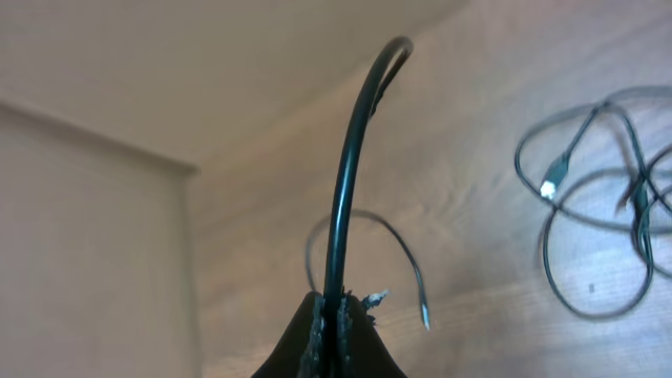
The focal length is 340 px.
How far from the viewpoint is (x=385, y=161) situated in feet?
1.64

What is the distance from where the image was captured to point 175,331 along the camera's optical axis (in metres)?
0.62

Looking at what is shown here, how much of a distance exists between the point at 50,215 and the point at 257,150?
34.1 centimetres

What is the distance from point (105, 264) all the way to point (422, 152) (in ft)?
1.80

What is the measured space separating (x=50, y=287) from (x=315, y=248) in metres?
0.39

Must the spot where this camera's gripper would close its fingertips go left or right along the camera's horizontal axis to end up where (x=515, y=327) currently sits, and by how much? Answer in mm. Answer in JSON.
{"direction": "right", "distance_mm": 196}

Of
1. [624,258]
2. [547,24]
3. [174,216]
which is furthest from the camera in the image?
[174,216]

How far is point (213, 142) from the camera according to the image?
0.68 metres

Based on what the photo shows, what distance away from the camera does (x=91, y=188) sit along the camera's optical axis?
1.962ft

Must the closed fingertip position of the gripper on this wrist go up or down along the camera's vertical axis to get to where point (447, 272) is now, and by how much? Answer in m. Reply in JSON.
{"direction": "down", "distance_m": 0.068}

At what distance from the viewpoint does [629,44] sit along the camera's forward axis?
0.37 metres

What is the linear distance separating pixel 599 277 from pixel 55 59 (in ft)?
2.27

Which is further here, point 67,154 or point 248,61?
point 67,154

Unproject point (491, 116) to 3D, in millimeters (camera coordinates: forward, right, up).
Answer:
(432, 197, 94)

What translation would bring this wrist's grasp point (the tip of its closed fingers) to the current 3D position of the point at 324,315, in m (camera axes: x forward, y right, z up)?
(-0.011, -0.002, 0.003)

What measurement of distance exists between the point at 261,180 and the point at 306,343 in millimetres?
578

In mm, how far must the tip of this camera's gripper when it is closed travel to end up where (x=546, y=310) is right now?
358

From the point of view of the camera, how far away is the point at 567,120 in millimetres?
386

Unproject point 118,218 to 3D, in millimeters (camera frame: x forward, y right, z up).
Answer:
(618, -399, -53)

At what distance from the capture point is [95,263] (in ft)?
1.83

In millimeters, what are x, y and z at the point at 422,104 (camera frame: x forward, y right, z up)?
(487, 122, 122)

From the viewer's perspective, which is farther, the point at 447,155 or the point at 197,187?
the point at 197,187

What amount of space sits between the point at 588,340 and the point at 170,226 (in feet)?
2.31

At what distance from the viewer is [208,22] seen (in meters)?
0.44

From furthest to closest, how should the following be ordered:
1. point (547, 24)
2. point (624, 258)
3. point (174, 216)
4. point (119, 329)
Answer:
point (174, 216), point (119, 329), point (547, 24), point (624, 258)

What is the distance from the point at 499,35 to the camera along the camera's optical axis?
1.471 feet

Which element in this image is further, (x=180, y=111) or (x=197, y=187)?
(x=197, y=187)
